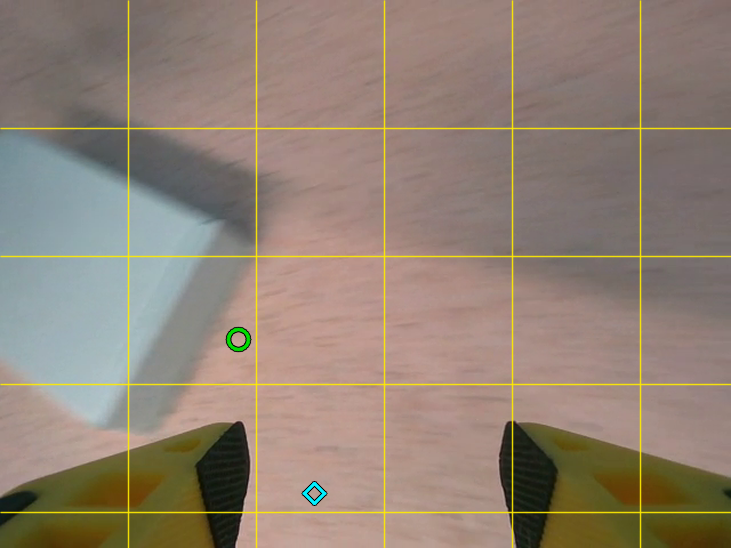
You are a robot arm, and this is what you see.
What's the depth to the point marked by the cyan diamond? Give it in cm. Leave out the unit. 20
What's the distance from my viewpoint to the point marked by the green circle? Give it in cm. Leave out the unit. 22
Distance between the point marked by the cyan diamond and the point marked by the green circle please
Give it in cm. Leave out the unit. 8
